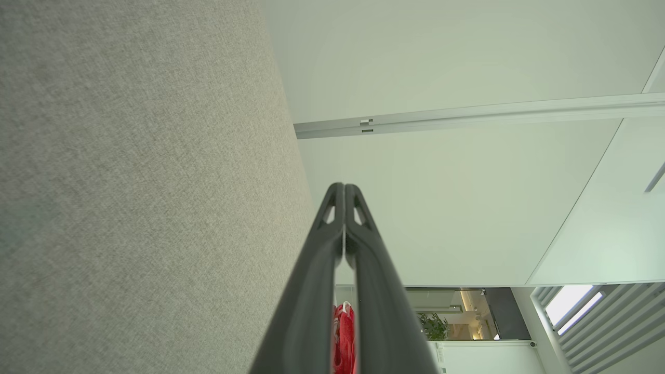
Depth estimate for the surface at (174, 263), please. [m] Roughly is fine. Answer in a sentence. Along the camera's viewing axis, the surface at (174, 263) is 0.16 m out.
Depth reading at the surface at (335, 97), in m? Roughly is fine. Answer in a sentence. The distance between the lens and the surface at (335, 97) is 0.68 m.
dist the surface at (222, 152) to the surface at (174, 263), in m? Roughly is fine. Answer in a sentence. Taking depth into account, the surface at (222, 152) and the surface at (174, 263) are 0.09 m apart.
Measure the surface at (335, 97) to the surface at (197, 356), straight line. [m] Roughly is fine. Answer in a sentence. distance from the surface at (335, 97) to the surface at (197, 356) is roughly 0.62 m
Give me the depth of the surface at (197, 356). [m] Roughly is fine. Answer in a sentence. Seen from the camera, the surface at (197, 356) lies at a depth of 0.17 m.
